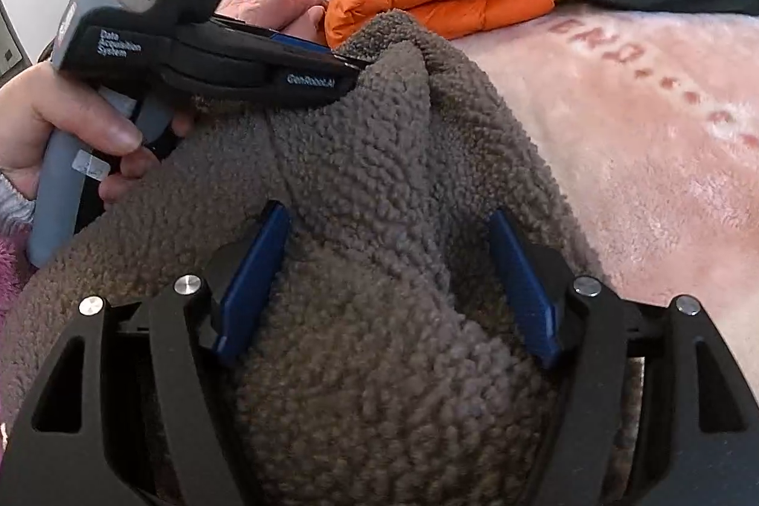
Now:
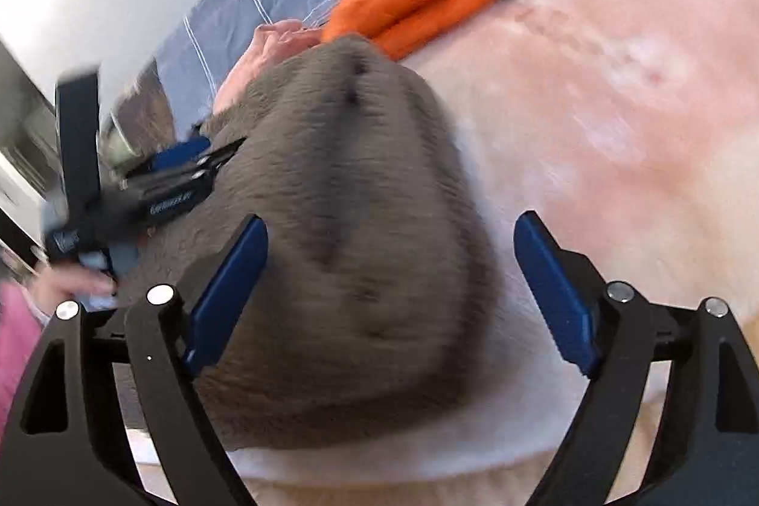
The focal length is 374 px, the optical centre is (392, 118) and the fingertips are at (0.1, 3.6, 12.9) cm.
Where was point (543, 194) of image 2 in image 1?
[642, 241]
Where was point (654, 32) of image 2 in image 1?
[746, 97]
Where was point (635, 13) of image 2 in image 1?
[725, 73]
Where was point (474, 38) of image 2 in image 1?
[526, 47]
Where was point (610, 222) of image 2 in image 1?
[716, 282]
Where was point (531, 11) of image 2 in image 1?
[598, 35]
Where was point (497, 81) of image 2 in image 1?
[570, 103]
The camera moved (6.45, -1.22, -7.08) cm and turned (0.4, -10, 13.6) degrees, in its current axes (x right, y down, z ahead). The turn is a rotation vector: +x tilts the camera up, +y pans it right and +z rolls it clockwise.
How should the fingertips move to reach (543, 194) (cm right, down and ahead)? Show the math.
In image 1: (642, 241)
Lens distortion: too large to triangulate
Depth: about 17.6 cm
Right of the camera: about 7.6 cm
Down from the camera: about 3.9 cm
From the fingertips = (right, down, depth) - fingertips = (7.6, 3.9, 17.6) - (0.1, 3.6, 12.9) = (7.5, 0.3, 4.7) cm
Between the fingers? no
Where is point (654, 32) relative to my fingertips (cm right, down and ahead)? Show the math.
In image 1: (746, 97)
Lens distortion: too large to triangulate
Depth: about 17.9 cm
Right of the camera: about 15.6 cm
Down from the camera: about -5.1 cm
From the fingertips = (right, down, depth) - fingertips = (15.6, -5.1, 17.9) - (0.1, 3.6, 12.9) = (15.5, -8.7, 5.0) cm
Between the fingers? no
